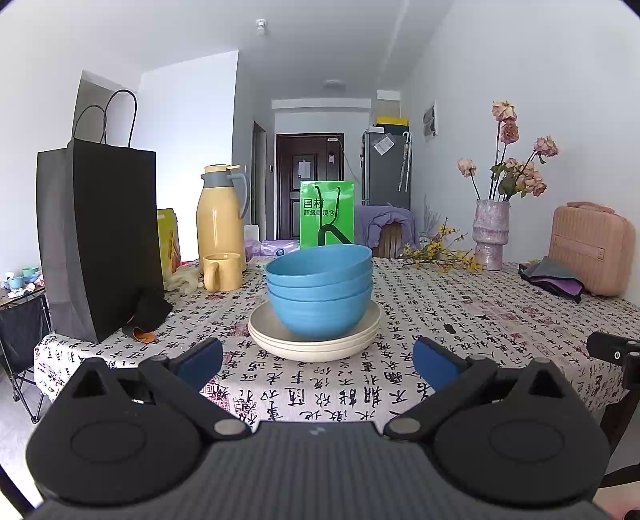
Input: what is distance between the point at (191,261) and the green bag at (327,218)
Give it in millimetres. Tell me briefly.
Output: About 511mm, straight-line.
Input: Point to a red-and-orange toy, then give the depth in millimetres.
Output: This photo doesn't show any red-and-orange toy.
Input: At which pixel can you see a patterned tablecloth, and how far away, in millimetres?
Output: (460,320), 526mm
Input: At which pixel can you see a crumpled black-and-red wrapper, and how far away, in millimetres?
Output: This image doesn't seem to have a crumpled black-and-red wrapper in it.
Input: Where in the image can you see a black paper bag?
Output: (100,240)
